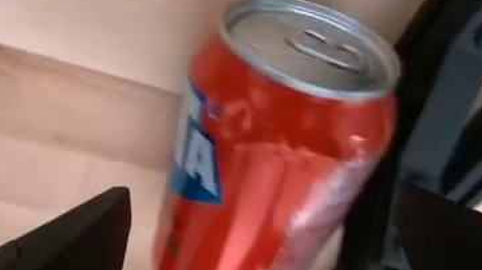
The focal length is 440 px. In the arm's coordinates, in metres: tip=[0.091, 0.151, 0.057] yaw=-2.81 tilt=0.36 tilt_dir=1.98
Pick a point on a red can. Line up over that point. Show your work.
Red can: pixel (288, 116)
Going straight down, the gripper lands at: (265, 165)
Error right in the picture ≈ 0.006 m
Error up in the picture ≈ 0.012 m
Picture right, in the arm's axes = (cos(yaw), sin(yaw)) = (cos(-2.81), sin(-2.81)) = (-0.946, -0.326)
Picture up, in the arm's axes = (-sin(yaw), cos(yaw)) = (0.326, -0.946)
Move = error right × picture right + error up × picture up = 0.006 × (-0.946, -0.326) + 0.012 × (0.326, -0.946) = (-0.002, -0.013) m
Goal = tip + move = (0.091, 0.151) + (-0.002, -0.013) = (0.089, 0.138) m
Distance to move = √((-0.002)² + (-0.013)²) = 0.013 m
Lined up to begin with (within 0.02 m)? 0.013 < 0.02, so yes
